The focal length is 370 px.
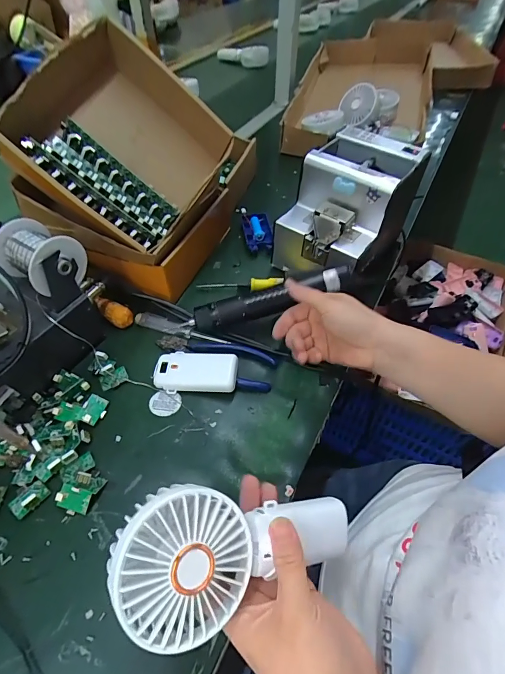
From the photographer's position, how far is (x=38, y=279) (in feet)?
1.21

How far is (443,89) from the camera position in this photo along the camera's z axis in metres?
1.05

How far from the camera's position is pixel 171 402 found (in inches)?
16.17

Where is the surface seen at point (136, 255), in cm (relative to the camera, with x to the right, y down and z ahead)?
(-13.8, -9.7, 44.0)

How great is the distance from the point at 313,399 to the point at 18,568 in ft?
1.02

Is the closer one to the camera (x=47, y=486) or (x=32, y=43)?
(x=47, y=486)

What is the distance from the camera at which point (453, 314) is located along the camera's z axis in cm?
86.0

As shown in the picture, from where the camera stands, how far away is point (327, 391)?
0.42 metres

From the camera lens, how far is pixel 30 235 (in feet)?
1.26

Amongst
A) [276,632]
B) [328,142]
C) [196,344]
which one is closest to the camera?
[276,632]

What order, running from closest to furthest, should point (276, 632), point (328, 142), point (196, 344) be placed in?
point (276, 632) → point (196, 344) → point (328, 142)

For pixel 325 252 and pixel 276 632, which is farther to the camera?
pixel 325 252

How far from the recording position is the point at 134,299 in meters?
0.48

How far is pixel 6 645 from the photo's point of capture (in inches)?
11.05

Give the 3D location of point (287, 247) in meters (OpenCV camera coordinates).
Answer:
(0.048, -0.123, 0.508)

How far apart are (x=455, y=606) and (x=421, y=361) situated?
22.7 centimetres

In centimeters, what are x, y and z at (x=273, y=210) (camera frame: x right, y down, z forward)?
(3.9, -23.5, 68.8)

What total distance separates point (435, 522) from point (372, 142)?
1.503 ft

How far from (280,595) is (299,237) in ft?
1.27

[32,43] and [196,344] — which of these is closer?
[196,344]

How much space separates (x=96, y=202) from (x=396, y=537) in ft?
1.55

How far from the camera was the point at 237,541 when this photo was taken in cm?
24.5

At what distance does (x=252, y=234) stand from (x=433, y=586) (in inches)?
19.33
